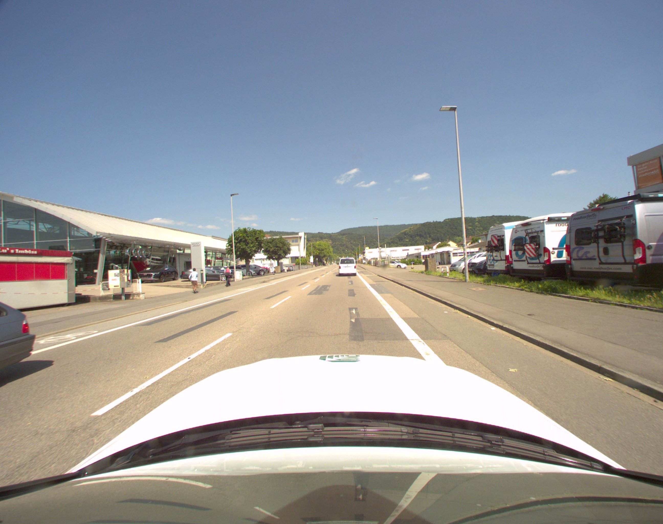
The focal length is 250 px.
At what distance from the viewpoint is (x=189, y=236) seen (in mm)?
39188

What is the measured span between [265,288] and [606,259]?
16934 mm

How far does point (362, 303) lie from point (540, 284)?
5.87 meters

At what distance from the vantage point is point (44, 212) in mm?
20359

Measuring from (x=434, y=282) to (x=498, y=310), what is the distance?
8.10 meters

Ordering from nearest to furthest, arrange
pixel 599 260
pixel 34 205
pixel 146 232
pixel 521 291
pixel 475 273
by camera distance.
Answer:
1. pixel 599 260
2. pixel 521 291
3. pixel 475 273
4. pixel 34 205
5. pixel 146 232

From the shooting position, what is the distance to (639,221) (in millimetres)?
6087

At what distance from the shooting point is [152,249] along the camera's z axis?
26.2 metres

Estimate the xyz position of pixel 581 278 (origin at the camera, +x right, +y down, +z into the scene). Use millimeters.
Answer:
(7440, 546, 7533)

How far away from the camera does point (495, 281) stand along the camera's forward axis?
10.9 m

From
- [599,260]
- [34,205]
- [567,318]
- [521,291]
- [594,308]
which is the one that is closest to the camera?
[567,318]

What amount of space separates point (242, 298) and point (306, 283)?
24.9ft

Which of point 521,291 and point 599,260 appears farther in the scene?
point 521,291

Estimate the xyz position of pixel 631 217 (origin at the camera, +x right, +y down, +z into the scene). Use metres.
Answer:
(7.34, -1.06, 6.16)

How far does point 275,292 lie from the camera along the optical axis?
1436 centimetres

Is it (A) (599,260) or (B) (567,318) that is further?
(A) (599,260)

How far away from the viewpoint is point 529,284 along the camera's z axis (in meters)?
8.91

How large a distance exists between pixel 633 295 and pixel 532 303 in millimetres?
1918

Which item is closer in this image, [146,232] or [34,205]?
[34,205]

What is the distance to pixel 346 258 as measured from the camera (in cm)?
2579

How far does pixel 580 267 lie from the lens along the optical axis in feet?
24.9

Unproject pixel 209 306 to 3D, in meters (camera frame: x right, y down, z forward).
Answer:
(-5.35, 1.93, 10.49)

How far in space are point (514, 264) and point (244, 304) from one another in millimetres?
11548
